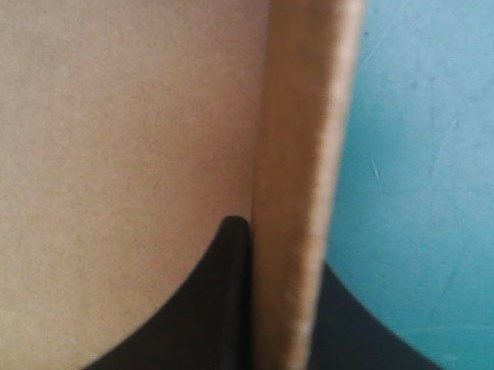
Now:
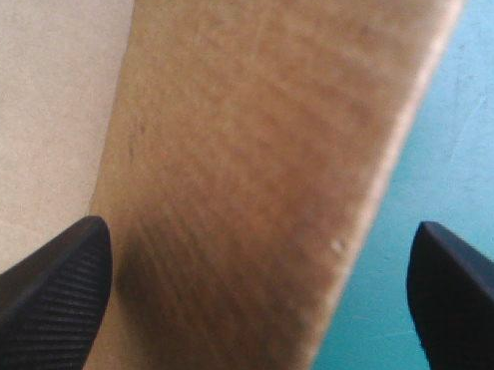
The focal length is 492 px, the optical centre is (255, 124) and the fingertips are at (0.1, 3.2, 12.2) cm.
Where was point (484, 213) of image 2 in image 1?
[468, 220]
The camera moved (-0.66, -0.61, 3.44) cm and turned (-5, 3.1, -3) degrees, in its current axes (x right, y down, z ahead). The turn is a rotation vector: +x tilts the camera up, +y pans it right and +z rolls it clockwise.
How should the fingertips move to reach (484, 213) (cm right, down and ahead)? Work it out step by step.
Same point in image 1: (468, 220)
Lens distortion: small
Without the rotation = (468, 220) rotated by (5, -3.1, 3) degrees = (430, 184)
Shift in x = 430 - 484 = -54 px
Pixels from centre = 430 - 255 = 175 px
Depth = (focal length · move right - pixels from centre · move ahead) / shift = (492 · (-0.66) - 175 · 3.44) / (-54) = (-324.72 - 602) / (-54) = -926.72 / (-54) = 17.2 cm
Right of the camera = (x - centre x) · depth / focal length = (484 - 255) · 17.2 / 492 = 8.0 cm
Down from the camera = (y - centre y) · depth / focal length = (213 - 124) · 17.2 / 492 = 3.1 cm
Offset = (right, down, depth) - fingertips = (8.0, 3.1, 17.2) - (0.1, 3.2, 12.2) = (7.9, -0.1, 5.0) cm
Is that point where the fingertips would close? no
